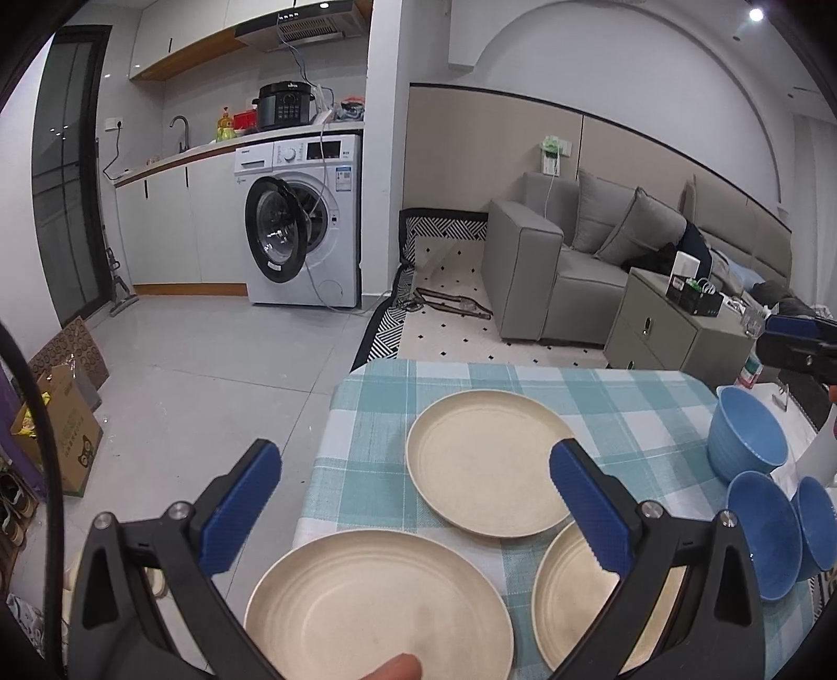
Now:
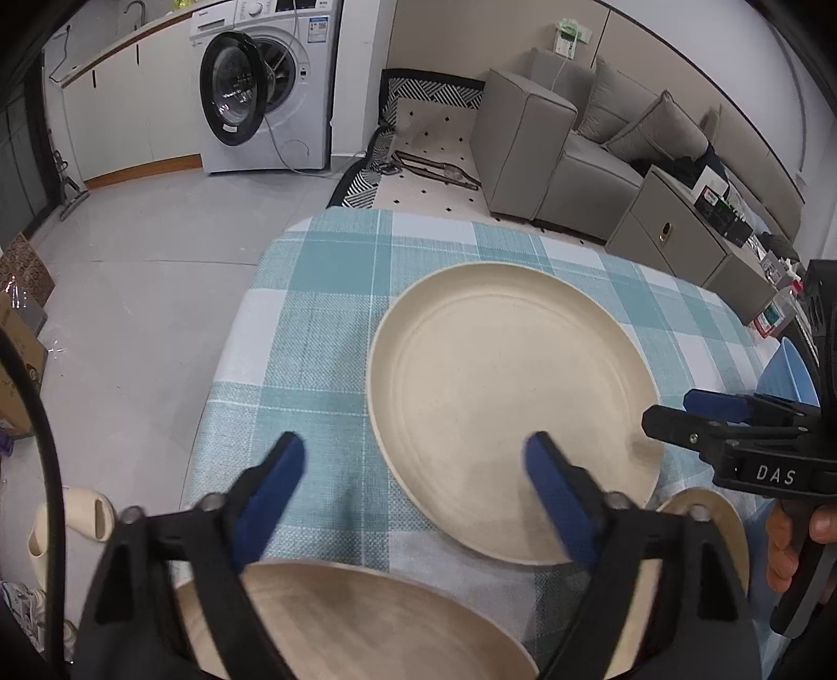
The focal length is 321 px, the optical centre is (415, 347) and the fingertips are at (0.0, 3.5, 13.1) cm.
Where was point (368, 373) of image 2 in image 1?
[406, 453]
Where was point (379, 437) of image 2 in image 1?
[416, 483]
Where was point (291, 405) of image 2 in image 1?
[364, 469]
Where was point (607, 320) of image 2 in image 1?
[552, 416]
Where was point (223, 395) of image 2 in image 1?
[325, 463]
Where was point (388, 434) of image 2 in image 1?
[420, 482]
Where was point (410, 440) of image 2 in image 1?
[433, 485]
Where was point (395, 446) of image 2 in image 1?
[425, 488]
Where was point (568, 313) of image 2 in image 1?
[524, 414]
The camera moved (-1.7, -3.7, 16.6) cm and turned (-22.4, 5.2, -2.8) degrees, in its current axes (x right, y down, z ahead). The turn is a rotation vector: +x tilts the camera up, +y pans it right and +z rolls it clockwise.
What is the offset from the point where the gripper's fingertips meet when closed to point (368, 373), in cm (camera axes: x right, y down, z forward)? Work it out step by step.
Same point in image 1: (406, 453)
Lens distortion: too large to triangulate
Depth by eye ≈ 15.6 cm
Right of the camera = (x - centre x) × depth / focal length = (368 - 415) × 15.6 / 321 = -2.3 cm
Down from the camera = (y - centre y) × depth / focal length = (373 - 347) × 15.6 / 321 = 1.3 cm
From the fingertips = (right, down, depth) - fingertips = (-2.3, 1.3, 15.6) - (0.0, 3.5, 13.1) = (-2.3, -2.2, 2.5) cm
Between the fingers? no
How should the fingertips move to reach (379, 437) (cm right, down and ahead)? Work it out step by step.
Same point in image 1: (416, 483)
Lens distortion: too large to triangulate
Depth by eye ≈ 13.9 cm
Right of the camera = (x - centre x) × depth / focal length = (379 - 415) × 13.9 / 321 = -1.6 cm
Down from the camera = (y - centre y) × depth / focal length = (437 - 347) × 13.9 / 321 = 3.9 cm
From the fingertips = (right, down, depth) - fingertips = (-1.6, 3.9, 13.9) - (0.0, 3.5, 13.1) = (-1.6, 0.4, 0.8) cm
Between the fingers? maybe
